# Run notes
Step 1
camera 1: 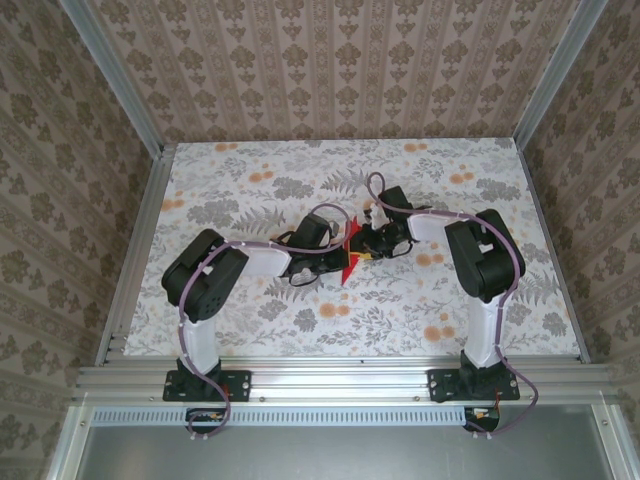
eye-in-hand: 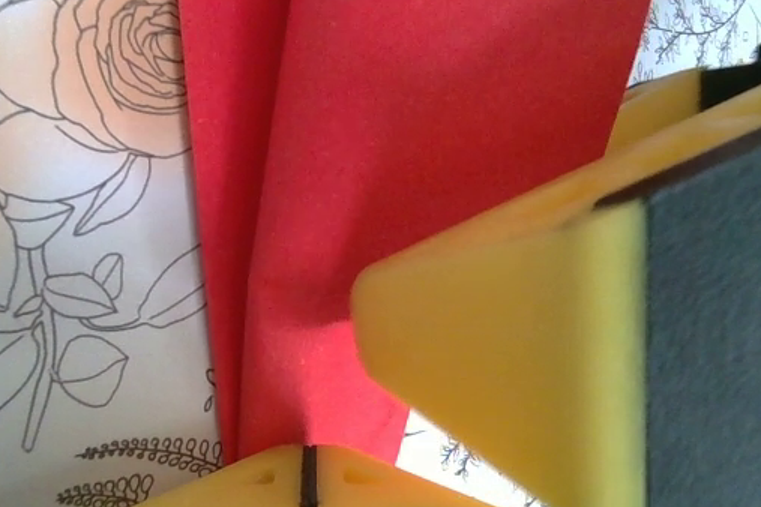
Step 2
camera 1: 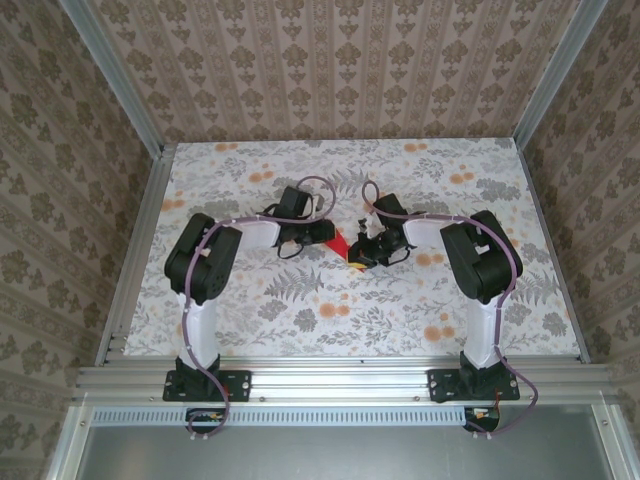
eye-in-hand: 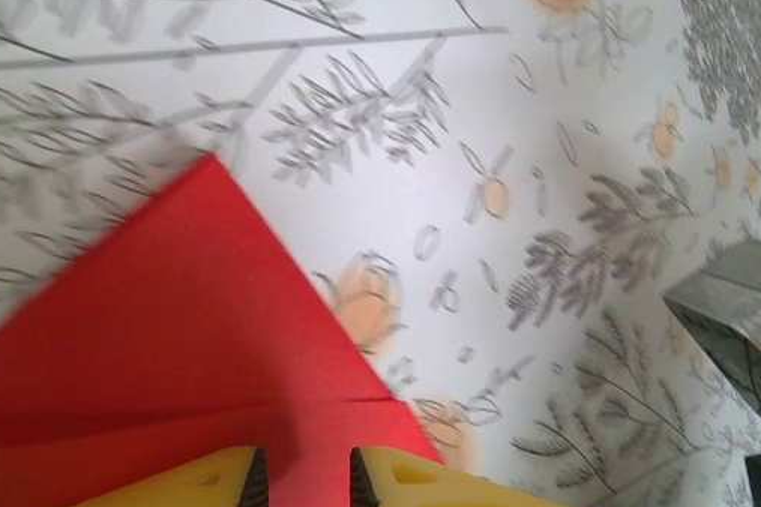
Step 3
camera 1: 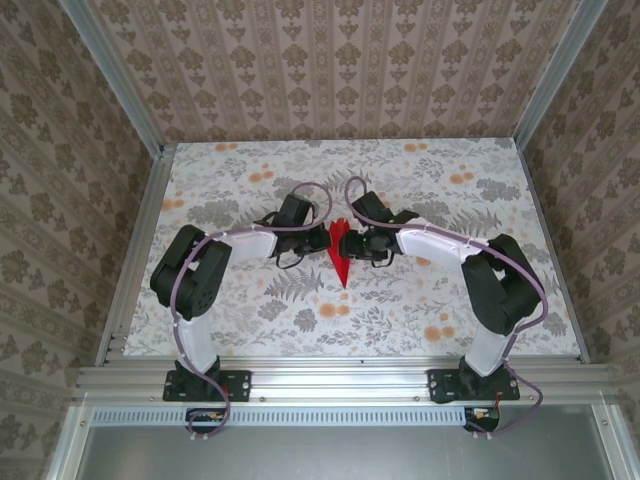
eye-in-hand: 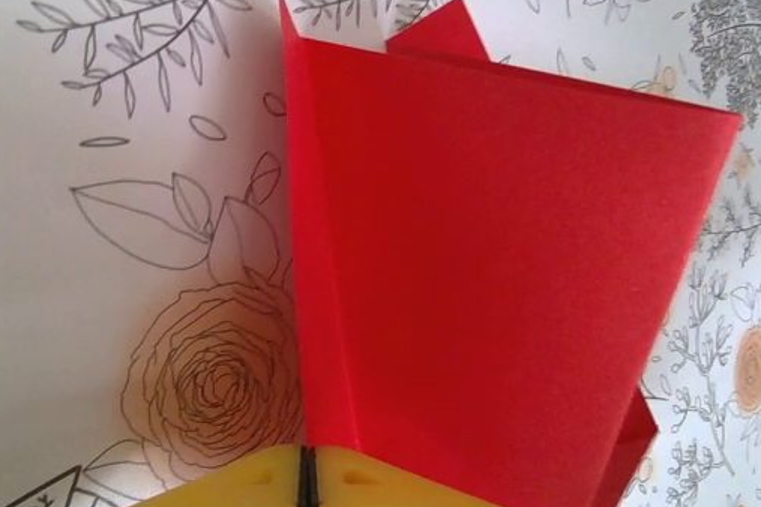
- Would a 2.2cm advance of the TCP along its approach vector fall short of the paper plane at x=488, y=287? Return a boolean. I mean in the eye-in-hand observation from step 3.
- True
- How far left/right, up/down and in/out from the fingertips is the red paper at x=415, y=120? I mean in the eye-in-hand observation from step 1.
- Right: 1.5cm / up: 5.3cm / forward: 1.5cm.
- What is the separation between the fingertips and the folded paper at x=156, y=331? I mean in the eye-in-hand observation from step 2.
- About 3.3cm.
